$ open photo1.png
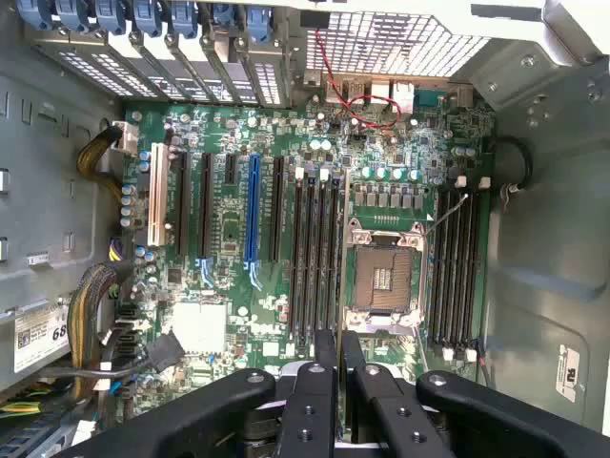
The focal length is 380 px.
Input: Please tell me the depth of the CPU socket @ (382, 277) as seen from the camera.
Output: 32.7 cm
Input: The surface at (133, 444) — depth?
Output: 7.2 cm
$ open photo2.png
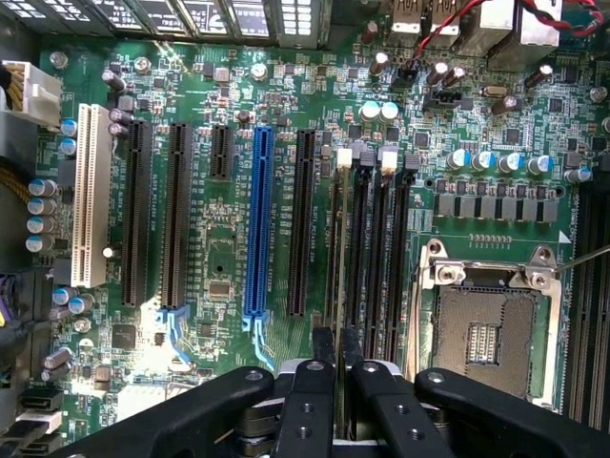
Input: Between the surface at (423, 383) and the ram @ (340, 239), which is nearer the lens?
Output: The surface at (423, 383)
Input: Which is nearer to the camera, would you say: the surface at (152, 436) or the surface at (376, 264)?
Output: The surface at (152, 436)
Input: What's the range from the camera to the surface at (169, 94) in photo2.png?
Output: 18.4 cm
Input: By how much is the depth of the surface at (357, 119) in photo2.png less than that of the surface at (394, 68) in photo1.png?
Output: 8.7 cm
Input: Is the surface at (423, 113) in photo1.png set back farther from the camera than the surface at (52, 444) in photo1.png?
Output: Yep
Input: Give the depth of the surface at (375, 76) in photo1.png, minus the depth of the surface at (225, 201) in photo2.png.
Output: 10.2 cm
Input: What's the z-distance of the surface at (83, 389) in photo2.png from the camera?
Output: 18.7 cm
